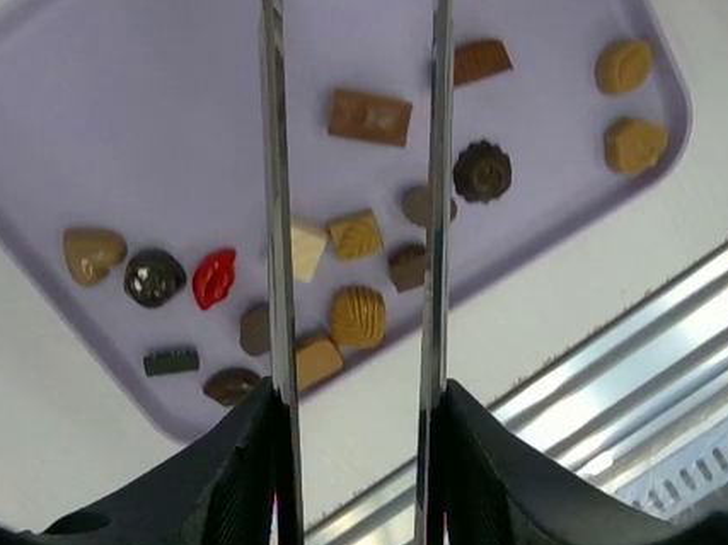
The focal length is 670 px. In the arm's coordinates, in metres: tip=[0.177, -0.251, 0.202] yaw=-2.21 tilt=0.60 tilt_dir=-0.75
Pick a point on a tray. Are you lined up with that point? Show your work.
Tray: at (101, 106)
Spot straight below the gripper: (332, 251)
Gap right in the picture ≈ -0.103 m
Gap up in the picture ≈ 0.067 m
Picture right, in the arm's axes = (cos(yaw), sin(yaw)) = (cos(-2.21), sin(-2.21)) = (-0.597, -0.803)
Picture up, in the arm's axes = (-sin(yaw), cos(yaw)) = (0.803, -0.597)
Move = gap right * picture right + gap up * picture up = -0.103 * (-0.597, -0.803) + 0.067 * (0.803, -0.597) = (0.115, 0.043) m
Goal = tip + move = (0.177, -0.251) + (0.115, 0.043) = (0.292, -0.208) m
Distance to move = sqrt(0.115^2 + 0.043^2) = 0.123 m
Lined up (within 0.02 m)? 0.123 >= 0.02, so no
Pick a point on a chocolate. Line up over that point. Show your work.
Chocolate: at (483, 166)
Spot straight below the gripper: (332, 251)
Gap right in the picture ≈ 0.070 m
Gap up in the picture ≈ 0.041 m
Picture right, in the arm's axes = (cos(yaw), sin(yaw)) = (cos(-2.21), sin(-2.21)) = (-0.597, -0.803)
Picture up, in the arm's axes = (-sin(yaw), cos(yaw)) = (0.803, -0.597)
Move = gap right * picture right + gap up * picture up = 0.070 * (-0.597, -0.803) + 0.041 * (0.803, -0.597) = (-0.009, -0.081) m
Goal = tip + move = (0.177, -0.251) + (-0.009, -0.081) = (0.168, -0.332) m
Distance to move = sqrt((-0.009)^2 + (-0.081)^2) = 0.081 m
Lined up to begin with (within 0.02 m)? 0.081 >= 0.02, so no
